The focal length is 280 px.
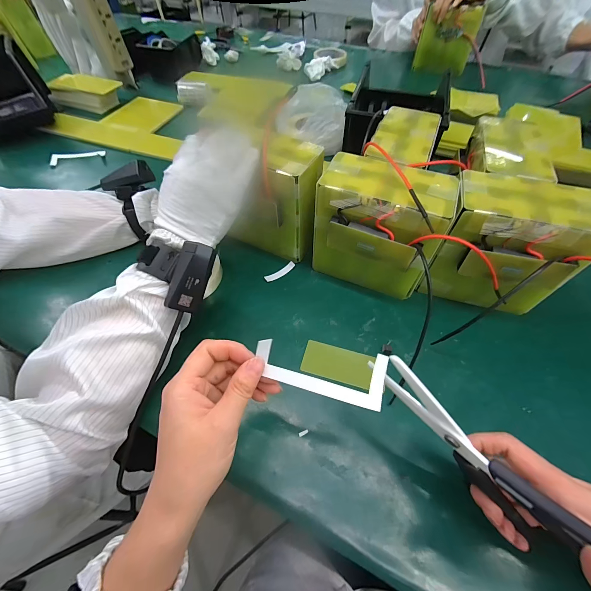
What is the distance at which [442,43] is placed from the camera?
0.713m

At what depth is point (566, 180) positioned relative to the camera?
0.546 m

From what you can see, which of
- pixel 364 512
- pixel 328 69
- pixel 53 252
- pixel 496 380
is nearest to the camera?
pixel 364 512

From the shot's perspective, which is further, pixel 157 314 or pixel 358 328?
pixel 358 328

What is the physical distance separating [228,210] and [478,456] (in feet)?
1.016

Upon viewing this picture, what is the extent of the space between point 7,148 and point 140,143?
27.1 cm

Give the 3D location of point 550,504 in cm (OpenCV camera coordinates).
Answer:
(14.5, 11.9, 15.4)

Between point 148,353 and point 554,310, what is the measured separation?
496mm

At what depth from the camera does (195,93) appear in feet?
2.243

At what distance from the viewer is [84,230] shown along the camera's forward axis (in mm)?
398

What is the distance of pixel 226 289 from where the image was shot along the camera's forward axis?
1.291 feet

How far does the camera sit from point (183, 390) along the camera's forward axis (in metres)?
0.190

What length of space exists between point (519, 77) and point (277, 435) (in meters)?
1.181

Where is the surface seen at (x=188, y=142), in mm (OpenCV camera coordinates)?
(-117, -169, 307)

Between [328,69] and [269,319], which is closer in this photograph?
[269,319]

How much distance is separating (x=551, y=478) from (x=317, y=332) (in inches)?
9.16

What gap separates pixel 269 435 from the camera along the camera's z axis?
28.6 centimetres

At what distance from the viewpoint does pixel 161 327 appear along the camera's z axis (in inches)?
11.55

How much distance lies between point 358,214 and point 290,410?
221 millimetres

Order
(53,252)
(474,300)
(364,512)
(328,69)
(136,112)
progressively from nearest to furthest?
1. (364,512)
2. (474,300)
3. (53,252)
4. (136,112)
5. (328,69)

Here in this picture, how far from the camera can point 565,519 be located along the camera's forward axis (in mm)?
148

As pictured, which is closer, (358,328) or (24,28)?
(358,328)

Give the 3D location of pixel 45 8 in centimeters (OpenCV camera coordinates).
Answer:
(-57.3, -66.0, 64.7)
